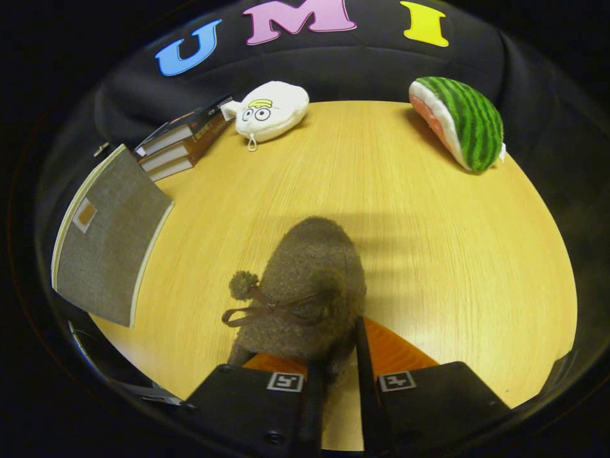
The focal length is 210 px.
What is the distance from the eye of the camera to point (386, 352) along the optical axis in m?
0.084

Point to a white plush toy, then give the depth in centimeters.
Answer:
(268, 111), 33.6 centimeters

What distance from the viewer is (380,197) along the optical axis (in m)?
0.241

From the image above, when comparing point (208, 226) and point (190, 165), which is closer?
point (208, 226)

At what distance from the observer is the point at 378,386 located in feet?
0.182

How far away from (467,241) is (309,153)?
283 millimetres

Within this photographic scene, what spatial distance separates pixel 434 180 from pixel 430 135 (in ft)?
0.548

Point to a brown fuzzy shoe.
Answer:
[306, 299]

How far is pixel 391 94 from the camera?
1.714 feet

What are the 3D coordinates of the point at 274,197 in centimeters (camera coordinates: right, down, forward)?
(-4.3, -5.0, 28.6)

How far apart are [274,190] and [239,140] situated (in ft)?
0.845

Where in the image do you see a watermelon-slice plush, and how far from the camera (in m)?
(462, 121), 0.187 m

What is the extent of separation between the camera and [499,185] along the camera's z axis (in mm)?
209

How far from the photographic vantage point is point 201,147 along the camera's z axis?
42.8 centimetres

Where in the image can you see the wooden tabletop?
[440,254]

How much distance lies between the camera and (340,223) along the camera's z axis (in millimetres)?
230

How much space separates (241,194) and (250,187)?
0.019 meters

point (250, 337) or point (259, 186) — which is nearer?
point (250, 337)

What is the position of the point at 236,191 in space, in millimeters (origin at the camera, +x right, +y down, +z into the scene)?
(-112, -68, 319)

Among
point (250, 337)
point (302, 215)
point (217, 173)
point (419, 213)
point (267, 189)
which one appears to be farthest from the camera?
point (217, 173)

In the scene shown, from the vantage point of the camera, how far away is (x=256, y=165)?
0.352 m
